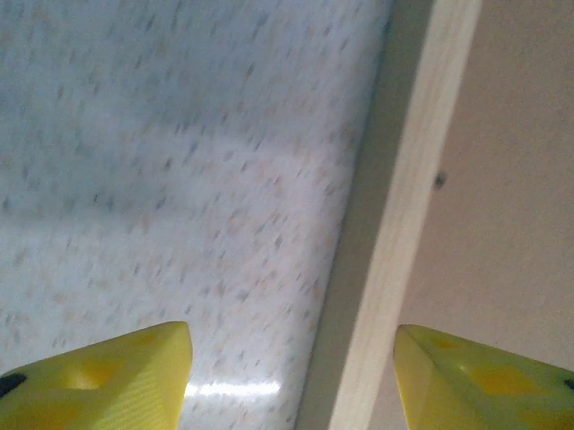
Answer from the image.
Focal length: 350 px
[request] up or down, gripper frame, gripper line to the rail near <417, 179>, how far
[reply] up: 28mm
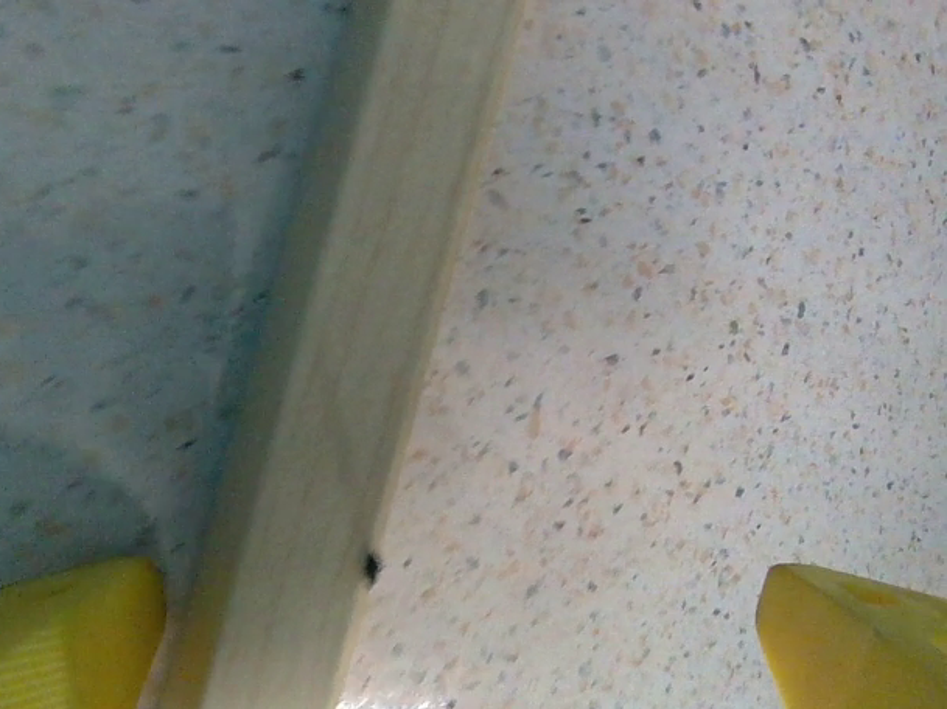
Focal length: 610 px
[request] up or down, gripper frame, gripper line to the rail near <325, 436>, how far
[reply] up: 27mm
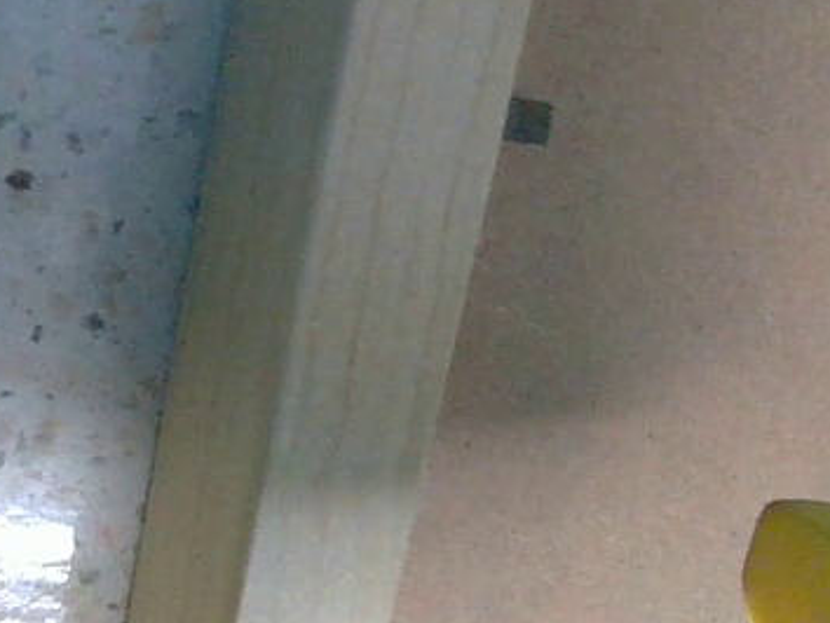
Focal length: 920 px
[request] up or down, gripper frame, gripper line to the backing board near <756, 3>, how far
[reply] up: 41mm
